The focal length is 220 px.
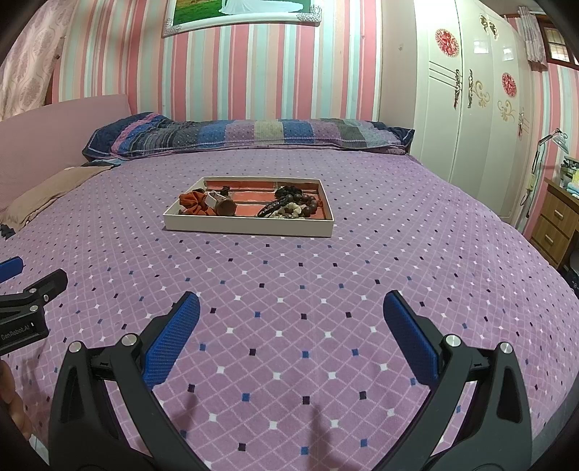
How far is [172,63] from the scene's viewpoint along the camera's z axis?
134.6 cm

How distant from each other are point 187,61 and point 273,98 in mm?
860

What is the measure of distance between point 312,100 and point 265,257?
1.691 metres

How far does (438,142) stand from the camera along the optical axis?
1.178 m

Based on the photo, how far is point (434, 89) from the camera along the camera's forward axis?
99.6 cm

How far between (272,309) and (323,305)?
0.062 m

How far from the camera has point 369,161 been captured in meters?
0.961

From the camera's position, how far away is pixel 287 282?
0.300 meters

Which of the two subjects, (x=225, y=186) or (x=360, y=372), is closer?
(x=360, y=372)

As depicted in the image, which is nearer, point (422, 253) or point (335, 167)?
point (422, 253)

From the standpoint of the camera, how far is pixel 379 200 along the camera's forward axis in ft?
1.878

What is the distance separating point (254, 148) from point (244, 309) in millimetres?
1052

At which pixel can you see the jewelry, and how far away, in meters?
(290, 208), 0.445 meters

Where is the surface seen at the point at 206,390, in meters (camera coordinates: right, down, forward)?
(-0.077, 0.149, 0.160)

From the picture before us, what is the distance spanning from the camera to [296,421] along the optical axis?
140 mm

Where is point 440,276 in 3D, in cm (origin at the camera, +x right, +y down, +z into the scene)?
(24.6, 7.5, 29.8)

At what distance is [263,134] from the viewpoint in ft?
3.783

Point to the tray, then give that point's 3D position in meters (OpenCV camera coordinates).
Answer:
(246,226), at (-0.077, -0.008, 0.403)

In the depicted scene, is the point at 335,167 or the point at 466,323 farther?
the point at 335,167
